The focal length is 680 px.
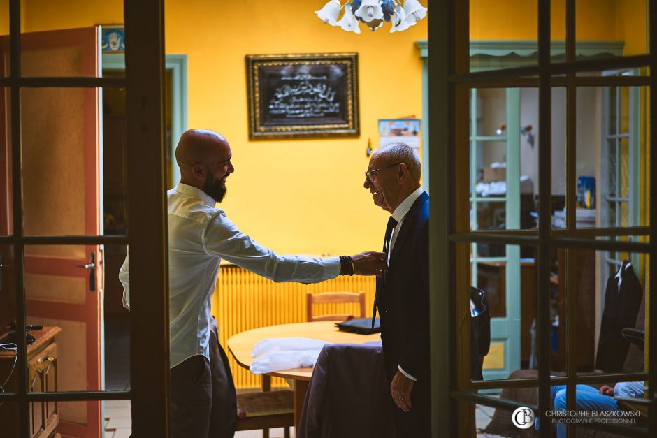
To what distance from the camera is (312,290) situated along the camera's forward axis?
509cm

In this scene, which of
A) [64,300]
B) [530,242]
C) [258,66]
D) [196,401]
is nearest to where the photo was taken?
[530,242]

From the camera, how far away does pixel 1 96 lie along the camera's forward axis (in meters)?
1.76

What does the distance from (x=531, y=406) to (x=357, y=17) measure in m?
2.34

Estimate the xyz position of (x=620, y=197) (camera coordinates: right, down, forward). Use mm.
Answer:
(767, -57, 1798)

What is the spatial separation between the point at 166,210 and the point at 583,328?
1165 millimetres

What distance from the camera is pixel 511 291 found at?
219cm

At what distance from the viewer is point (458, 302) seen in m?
1.81

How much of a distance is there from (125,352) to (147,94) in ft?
2.25

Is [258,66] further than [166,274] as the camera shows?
Yes

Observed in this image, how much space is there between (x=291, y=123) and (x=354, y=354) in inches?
114

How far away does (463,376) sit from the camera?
183cm

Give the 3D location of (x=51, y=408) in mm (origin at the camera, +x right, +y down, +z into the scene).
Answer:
(-732, 500, 1806)

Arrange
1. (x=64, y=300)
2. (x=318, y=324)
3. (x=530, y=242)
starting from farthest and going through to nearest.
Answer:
(x=318, y=324) → (x=64, y=300) → (x=530, y=242)

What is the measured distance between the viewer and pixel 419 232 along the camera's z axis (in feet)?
7.41

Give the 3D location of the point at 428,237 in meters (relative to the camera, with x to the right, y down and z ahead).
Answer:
(0.33, 0.06, 2.24)

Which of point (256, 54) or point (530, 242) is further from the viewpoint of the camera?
point (256, 54)

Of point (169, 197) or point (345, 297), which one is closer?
point (169, 197)

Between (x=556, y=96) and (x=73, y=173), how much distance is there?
4.39 feet

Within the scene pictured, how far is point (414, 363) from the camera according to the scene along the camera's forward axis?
2.17 meters

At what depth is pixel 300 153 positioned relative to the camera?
5242 millimetres

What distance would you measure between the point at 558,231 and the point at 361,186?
351 centimetres

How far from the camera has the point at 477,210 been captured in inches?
85.1
